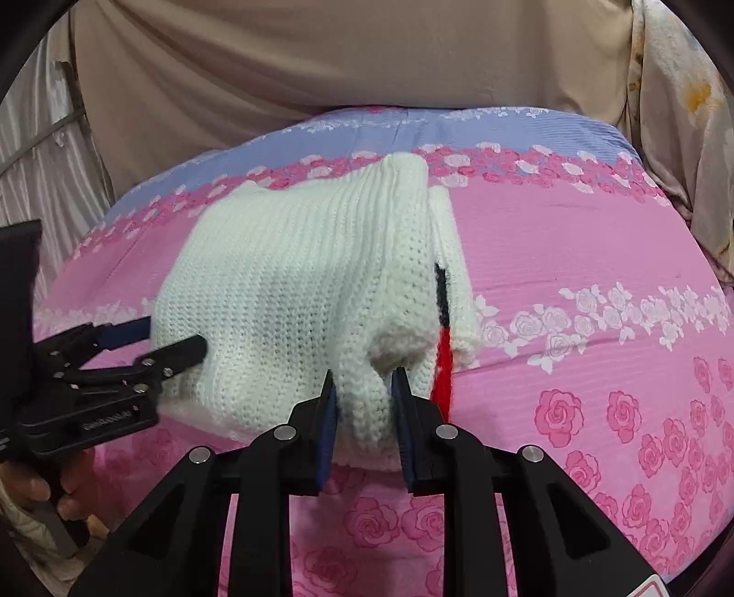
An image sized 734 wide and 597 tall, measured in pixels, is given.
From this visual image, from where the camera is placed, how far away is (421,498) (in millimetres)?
130

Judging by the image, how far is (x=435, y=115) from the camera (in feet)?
1.505

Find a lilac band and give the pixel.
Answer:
(505,133)

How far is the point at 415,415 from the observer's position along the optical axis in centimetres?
8.8

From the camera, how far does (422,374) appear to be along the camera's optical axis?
0.127 metres

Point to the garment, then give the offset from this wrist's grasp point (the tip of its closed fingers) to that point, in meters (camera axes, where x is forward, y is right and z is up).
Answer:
(298, 276), offset (0.028, -0.041, 0.055)

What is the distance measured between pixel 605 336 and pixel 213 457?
24.8cm

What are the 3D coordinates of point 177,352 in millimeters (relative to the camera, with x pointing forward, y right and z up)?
(136, -110, -25)

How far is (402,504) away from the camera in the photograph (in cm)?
13.0

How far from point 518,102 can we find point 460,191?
379 mm

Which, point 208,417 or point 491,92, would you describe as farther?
point 491,92

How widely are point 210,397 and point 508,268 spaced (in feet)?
0.783

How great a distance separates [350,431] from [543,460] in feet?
0.252

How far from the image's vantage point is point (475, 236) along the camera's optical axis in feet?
0.807

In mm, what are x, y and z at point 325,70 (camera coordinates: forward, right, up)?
(426, -88, 488)

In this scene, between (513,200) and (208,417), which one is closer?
(208,417)

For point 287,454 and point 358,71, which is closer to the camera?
point 287,454

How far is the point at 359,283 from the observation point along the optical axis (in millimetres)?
136

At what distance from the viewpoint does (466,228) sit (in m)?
0.254
